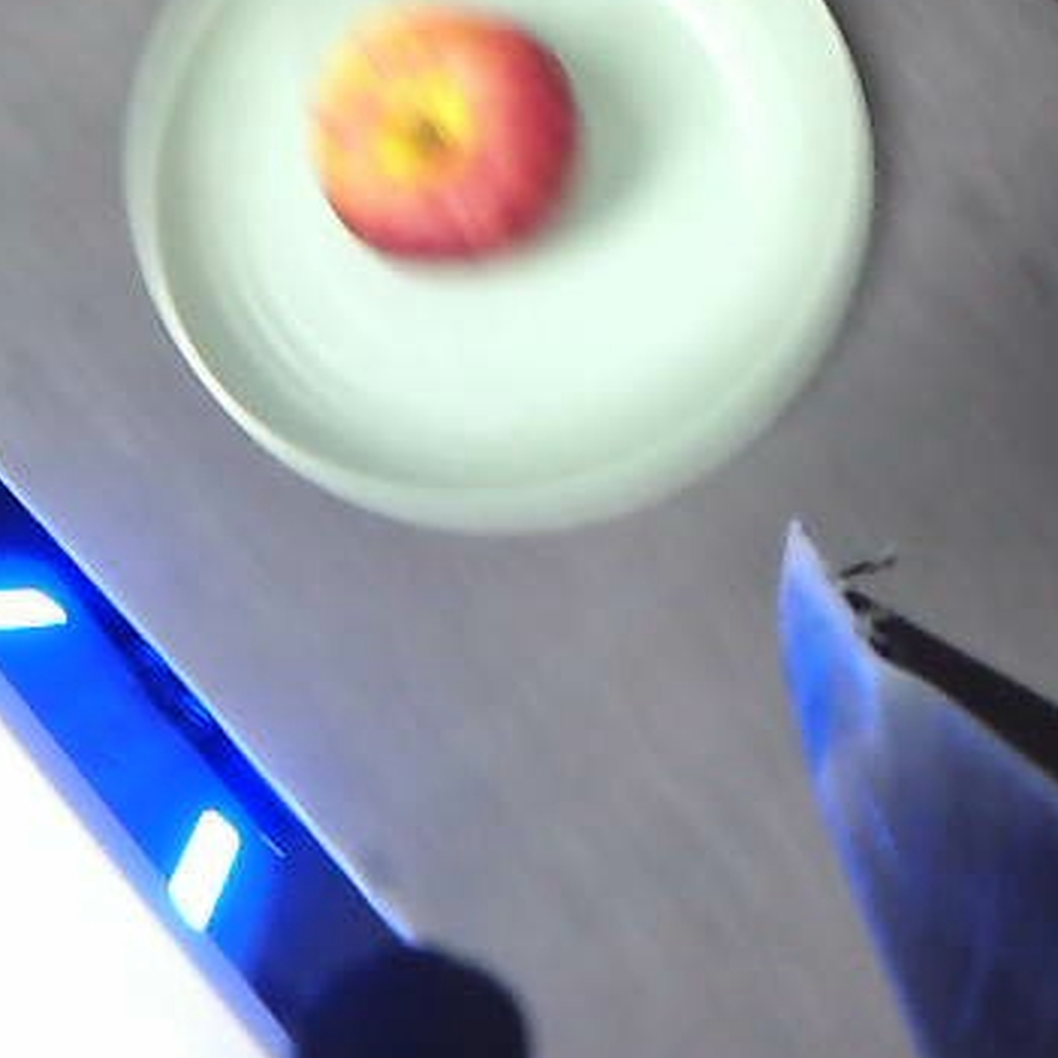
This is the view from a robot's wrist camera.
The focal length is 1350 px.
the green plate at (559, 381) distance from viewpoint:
38.4 cm.
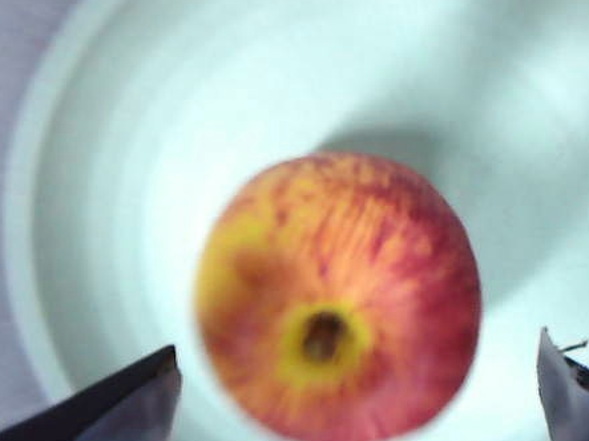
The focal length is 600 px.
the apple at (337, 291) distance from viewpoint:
12.0 cm.
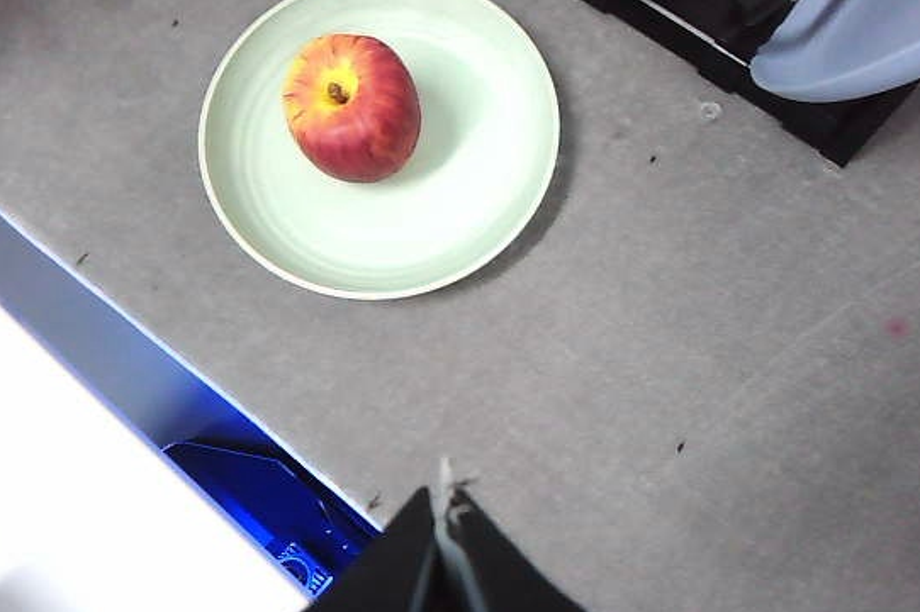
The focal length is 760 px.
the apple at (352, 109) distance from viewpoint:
37.7 cm.
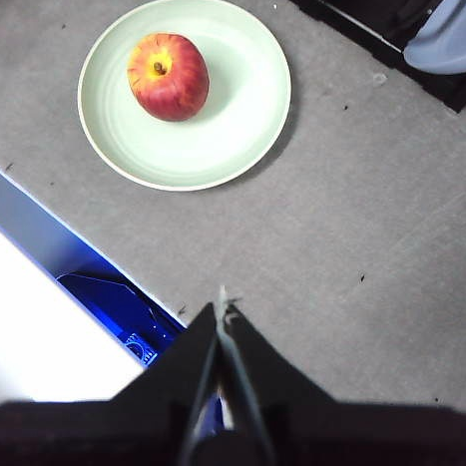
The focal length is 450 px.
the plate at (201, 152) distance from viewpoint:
42.5 cm.
